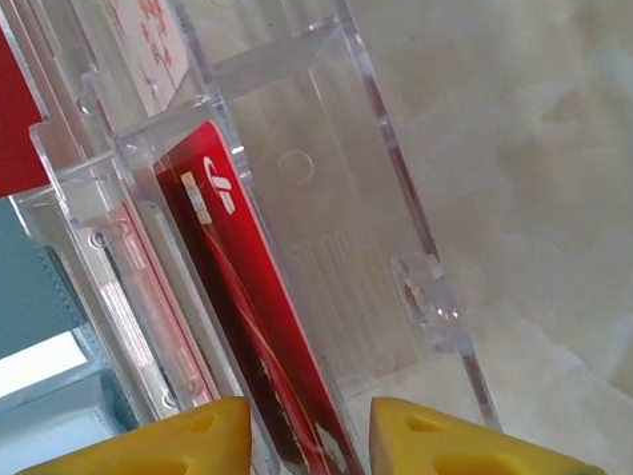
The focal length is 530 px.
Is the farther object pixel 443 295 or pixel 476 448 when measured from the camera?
pixel 443 295

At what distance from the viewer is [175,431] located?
76mm

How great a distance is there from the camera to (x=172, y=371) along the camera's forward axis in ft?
0.600

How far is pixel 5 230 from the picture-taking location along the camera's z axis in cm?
16.7

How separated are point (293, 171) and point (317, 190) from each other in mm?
10

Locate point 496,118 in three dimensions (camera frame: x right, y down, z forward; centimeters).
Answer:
(5.8, -3.8, 16.9)

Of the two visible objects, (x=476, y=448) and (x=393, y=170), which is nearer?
(x=476, y=448)

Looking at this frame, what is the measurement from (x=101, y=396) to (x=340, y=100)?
0.126m

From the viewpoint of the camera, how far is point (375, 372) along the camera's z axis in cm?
18.5

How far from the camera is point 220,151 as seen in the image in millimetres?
81

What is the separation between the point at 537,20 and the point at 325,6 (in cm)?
6.7

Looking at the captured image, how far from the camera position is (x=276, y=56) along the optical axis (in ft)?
0.543

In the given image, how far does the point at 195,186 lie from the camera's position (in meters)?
0.102

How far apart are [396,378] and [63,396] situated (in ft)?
0.377

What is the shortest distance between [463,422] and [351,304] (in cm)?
10.2

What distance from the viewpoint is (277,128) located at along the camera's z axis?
0.170 metres

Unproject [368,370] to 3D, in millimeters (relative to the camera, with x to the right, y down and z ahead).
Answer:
(18, 46, 185)

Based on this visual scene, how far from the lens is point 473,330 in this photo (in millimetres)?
182

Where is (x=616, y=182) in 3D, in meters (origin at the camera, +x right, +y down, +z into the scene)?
(0.099, -0.018, 0.173)

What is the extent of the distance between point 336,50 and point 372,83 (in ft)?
0.051
